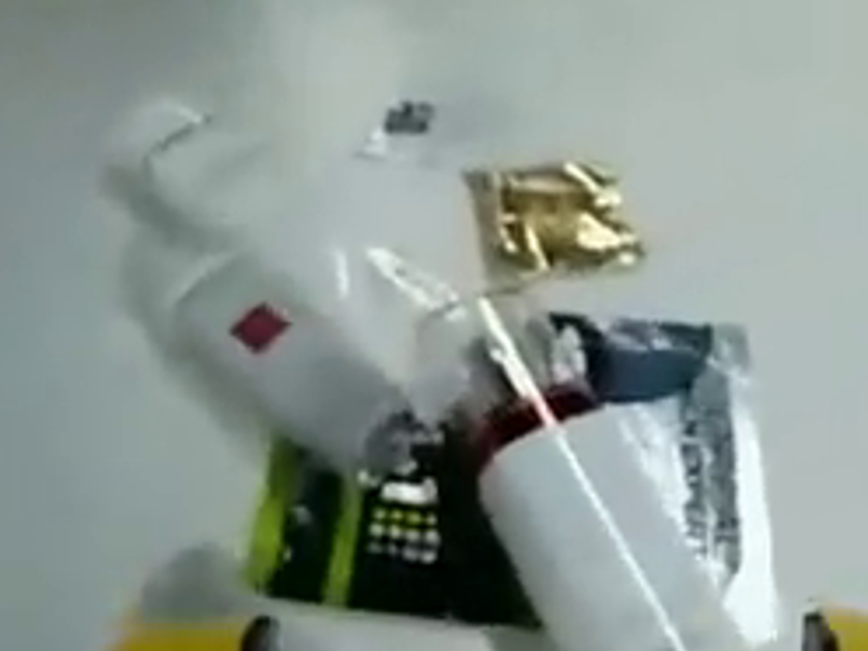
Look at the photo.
- How wide is the gold packet seen at (544, 215) where the fingers would close on it? A rough figure will do. Reply in plain English.
- A grasp on the gold packet seen at (544, 215) requires a jaw opening of about 6 centimetres.
- From this vantage point, how far off is the gold packet seen at (544, 215)? A rough figure will do. Reply in plain English.
- Relative to the camera, the gold packet seen at (544, 215) sits at a depth of 31 centimetres.
